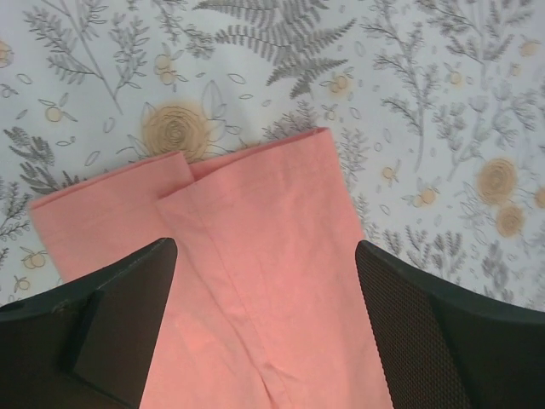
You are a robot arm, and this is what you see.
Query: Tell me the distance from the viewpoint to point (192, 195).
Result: 238 mm
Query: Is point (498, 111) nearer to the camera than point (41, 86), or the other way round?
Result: Point (41, 86)
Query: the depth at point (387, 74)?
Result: 247 mm
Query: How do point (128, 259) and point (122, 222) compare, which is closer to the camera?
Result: Point (128, 259)
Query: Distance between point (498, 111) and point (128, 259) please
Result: 300 mm
